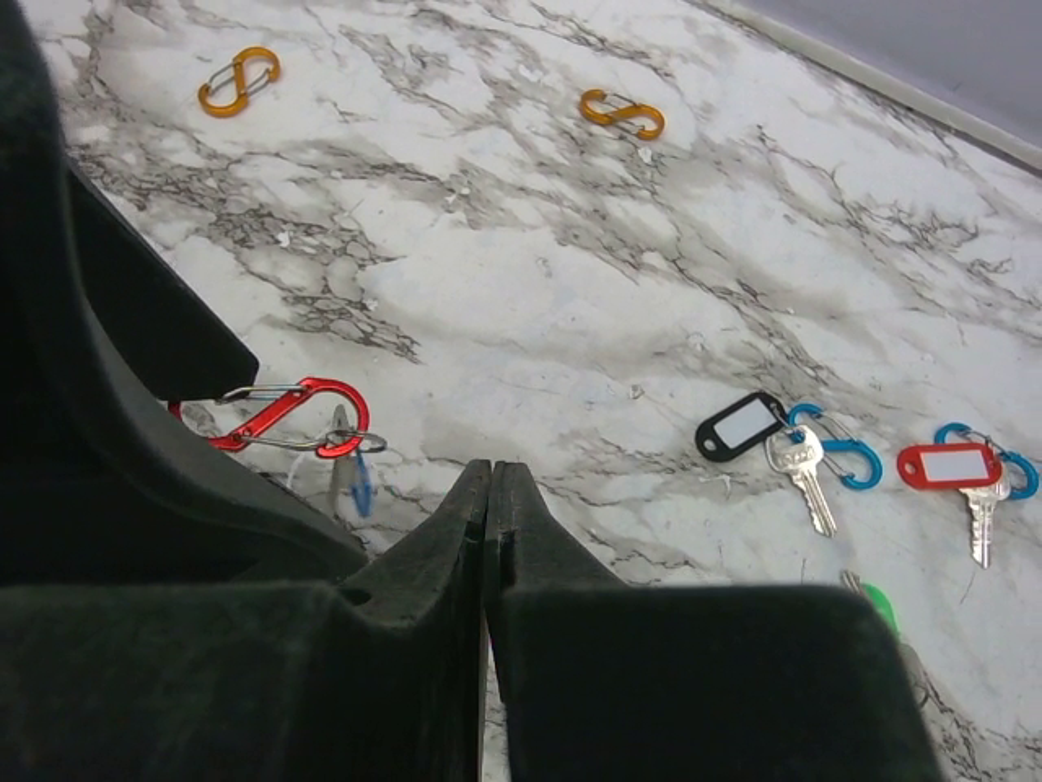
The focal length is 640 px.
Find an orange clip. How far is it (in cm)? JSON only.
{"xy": [245, 90], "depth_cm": 33.5}
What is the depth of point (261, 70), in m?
0.348
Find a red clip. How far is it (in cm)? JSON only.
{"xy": [284, 403], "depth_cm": 17.3}
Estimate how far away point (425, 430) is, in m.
0.282
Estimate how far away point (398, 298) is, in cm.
30.6
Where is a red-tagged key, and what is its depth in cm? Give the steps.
Position in the image: (953, 465)
Opposite edges: (897, 468), (1000, 464)
Apparent size = √((1000 - 897)² + (468 - 464)²) = 103 px
Real size ≈ 5.0 cm
Depth = focal length · real size / apparent size = 640 · 5.0 / 103 = 31.1 cm
